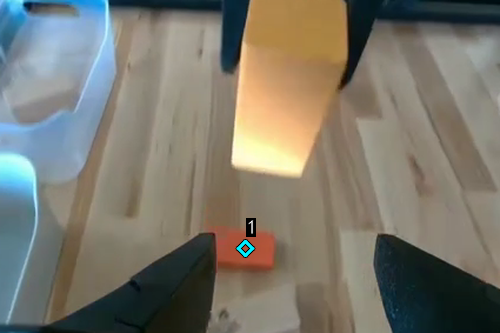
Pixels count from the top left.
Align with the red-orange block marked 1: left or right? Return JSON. {"result": "left"}
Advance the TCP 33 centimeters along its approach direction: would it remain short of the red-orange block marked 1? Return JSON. {"result": false}
